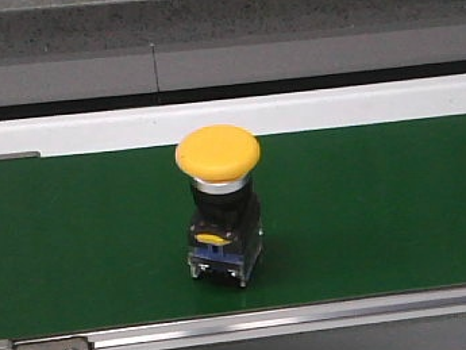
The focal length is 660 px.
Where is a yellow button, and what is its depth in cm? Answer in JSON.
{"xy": [216, 154], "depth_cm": 29.1}
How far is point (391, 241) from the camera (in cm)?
35.9
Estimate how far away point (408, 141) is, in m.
0.42
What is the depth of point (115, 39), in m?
0.54
